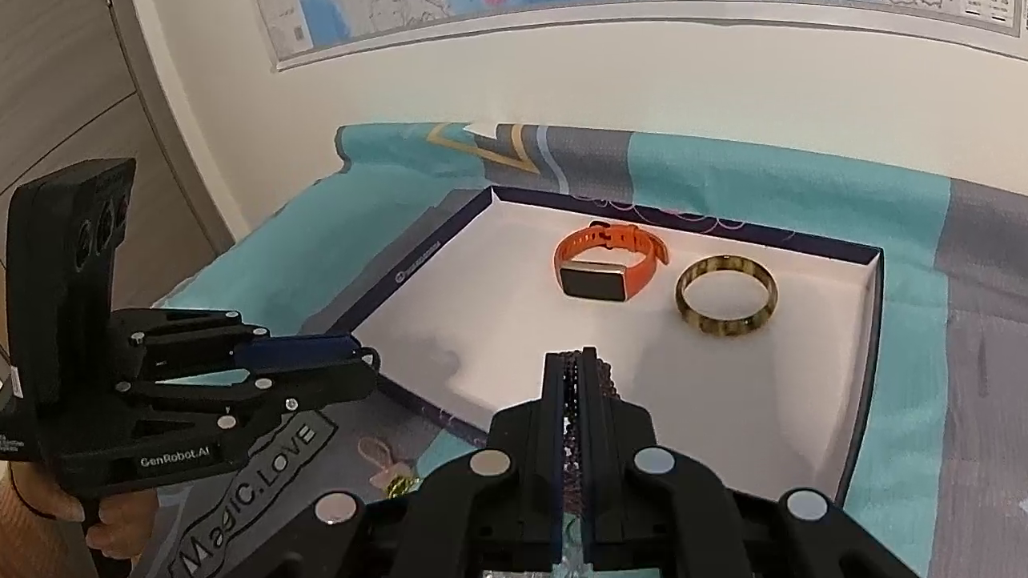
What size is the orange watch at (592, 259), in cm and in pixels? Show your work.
Physical span ≈ 6.9 cm
Opposite edges: (555, 255), (656, 266)
Span in the image = √((656 - 555)² + (266 - 255)²) = 102 px
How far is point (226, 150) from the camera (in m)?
1.052
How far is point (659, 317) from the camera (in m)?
0.285
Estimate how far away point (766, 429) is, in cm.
21.1
